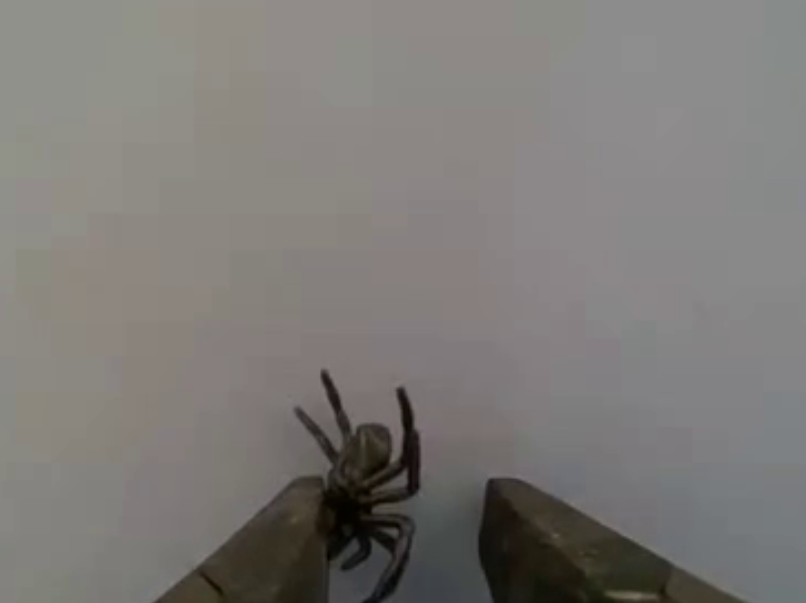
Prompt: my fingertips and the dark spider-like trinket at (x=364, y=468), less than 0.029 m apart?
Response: Yes

